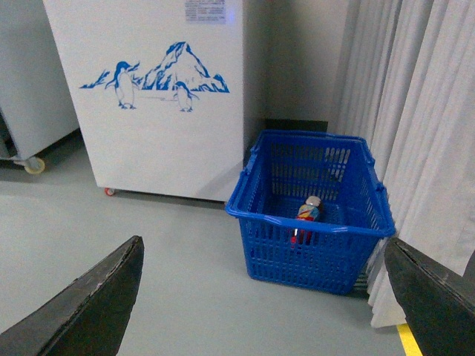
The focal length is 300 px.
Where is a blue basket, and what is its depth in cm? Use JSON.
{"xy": [294, 166], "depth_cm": 96.3}
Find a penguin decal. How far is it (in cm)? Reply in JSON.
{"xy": [124, 84], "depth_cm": 77.9}
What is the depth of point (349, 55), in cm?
108.4
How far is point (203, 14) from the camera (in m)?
0.657
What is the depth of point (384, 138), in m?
0.668
